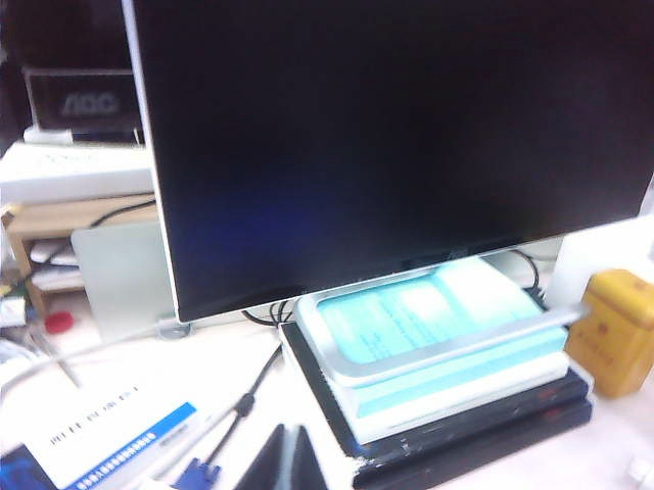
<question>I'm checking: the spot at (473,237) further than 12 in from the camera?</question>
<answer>Yes.</answer>
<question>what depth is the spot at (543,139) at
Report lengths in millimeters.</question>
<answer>431 mm.</answer>
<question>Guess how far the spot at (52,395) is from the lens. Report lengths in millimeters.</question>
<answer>523 mm.</answer>
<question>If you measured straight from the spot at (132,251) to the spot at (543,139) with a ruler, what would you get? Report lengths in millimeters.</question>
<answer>457 mm.</answer>
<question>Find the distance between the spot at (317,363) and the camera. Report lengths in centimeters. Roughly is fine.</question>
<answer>51 cm.</answer>
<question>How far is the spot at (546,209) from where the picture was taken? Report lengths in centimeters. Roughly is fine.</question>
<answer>48 cm.</answer>
